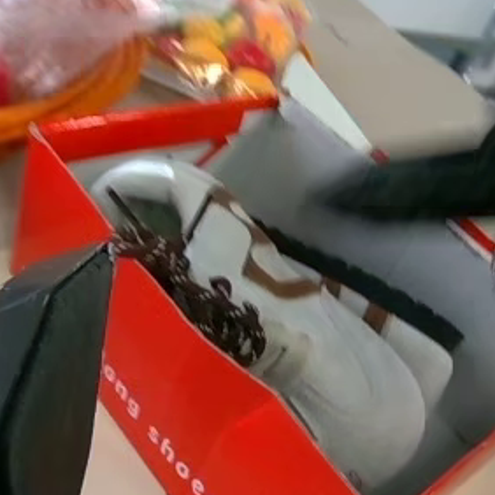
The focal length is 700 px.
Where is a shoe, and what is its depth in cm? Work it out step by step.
Pixel: (322, 357)
Opposite edges: (123, 164), (412, 456)
Span in pixels = √((412 - 123)² + (456 - 164)²) = 411 px
Real span ≈ 14.7 cm
Distance from the camera = focal length · real span / span in pixels = 700 · 14.7 / 411 = 25.0 cm
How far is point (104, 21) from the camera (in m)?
0.349
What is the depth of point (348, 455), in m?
0.227
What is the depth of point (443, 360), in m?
0.271
